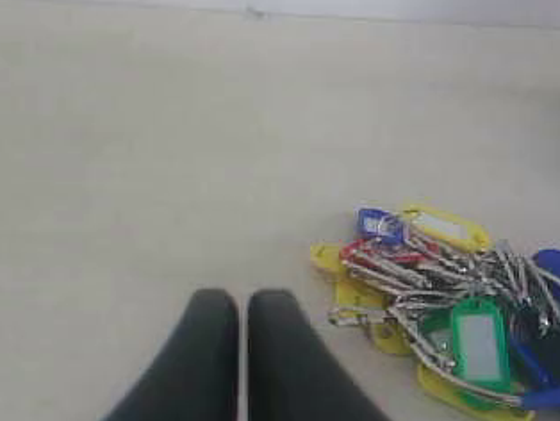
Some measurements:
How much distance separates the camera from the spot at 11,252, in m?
Roughly 0.427 metres from the viewpoint.

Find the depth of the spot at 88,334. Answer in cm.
Its depth is about 38.8 centimetres.

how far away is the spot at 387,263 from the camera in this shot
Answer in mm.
413 millimetres, roughly.

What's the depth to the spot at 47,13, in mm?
Maybe 652 millimetres.

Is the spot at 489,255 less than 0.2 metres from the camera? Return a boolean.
false

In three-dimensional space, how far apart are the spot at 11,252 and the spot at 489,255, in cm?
Roughly 22.9 centimetres in a straight line.

